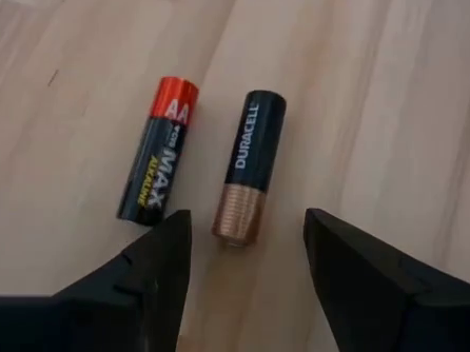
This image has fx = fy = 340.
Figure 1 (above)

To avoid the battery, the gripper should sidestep right.
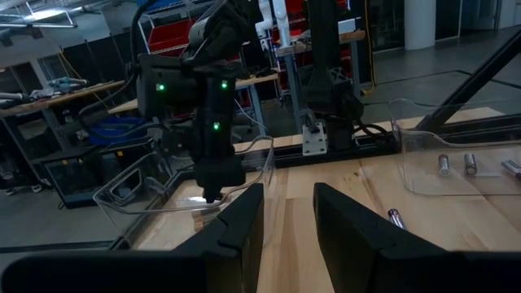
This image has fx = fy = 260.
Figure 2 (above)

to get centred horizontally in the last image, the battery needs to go left.
